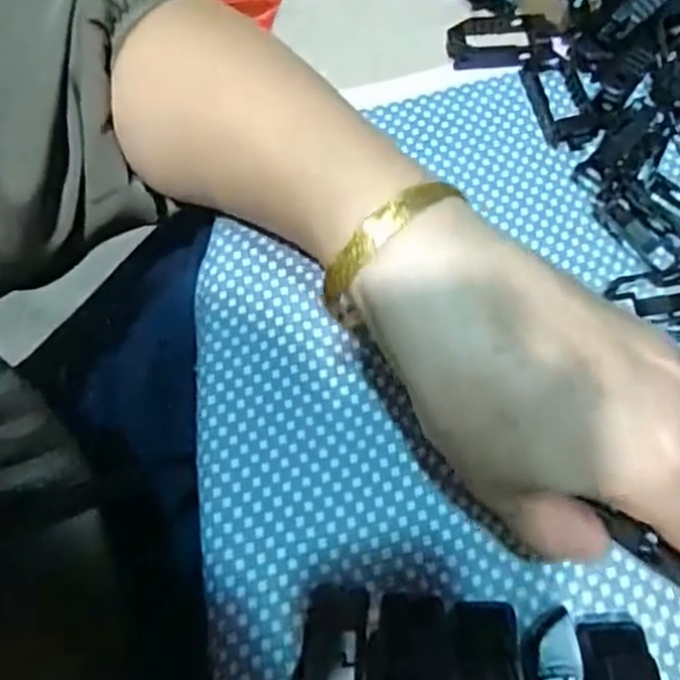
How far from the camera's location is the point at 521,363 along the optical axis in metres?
0.180

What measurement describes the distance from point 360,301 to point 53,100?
137 mm

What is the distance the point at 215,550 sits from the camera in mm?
260

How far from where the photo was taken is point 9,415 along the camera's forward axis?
24.9 cm

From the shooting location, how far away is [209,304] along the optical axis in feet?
0.945

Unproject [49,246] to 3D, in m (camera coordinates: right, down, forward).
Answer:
(-0.103, -0.037, 0.270)

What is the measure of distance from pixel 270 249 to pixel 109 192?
0.212 ft

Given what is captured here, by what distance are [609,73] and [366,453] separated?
0.197 metres

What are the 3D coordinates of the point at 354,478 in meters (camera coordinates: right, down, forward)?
(0.007, 0.043, 0.262)

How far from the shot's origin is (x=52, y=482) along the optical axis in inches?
10.92

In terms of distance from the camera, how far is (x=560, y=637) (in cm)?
22.5

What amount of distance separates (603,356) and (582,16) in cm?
19.1

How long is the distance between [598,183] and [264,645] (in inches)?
8.12

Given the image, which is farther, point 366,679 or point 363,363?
point 363,363

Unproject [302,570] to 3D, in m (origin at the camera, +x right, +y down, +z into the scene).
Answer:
(-0.010, 0.069, 0.254)

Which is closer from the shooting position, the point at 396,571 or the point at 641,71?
the point at 396,571

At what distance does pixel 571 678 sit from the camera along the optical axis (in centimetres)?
22.0

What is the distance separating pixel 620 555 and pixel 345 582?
0.089m

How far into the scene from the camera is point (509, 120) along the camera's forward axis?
0.301 m

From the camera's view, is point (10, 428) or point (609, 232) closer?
point (10, 428)

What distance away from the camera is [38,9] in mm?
258
